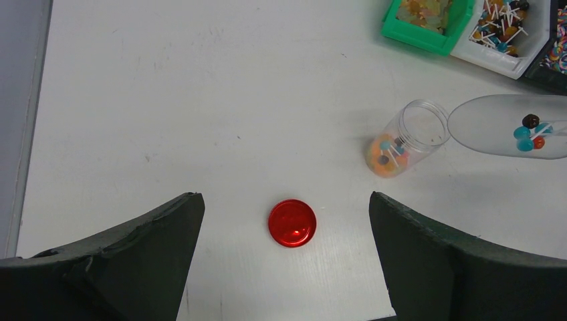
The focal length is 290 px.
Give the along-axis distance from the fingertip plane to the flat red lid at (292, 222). 4.4 inches
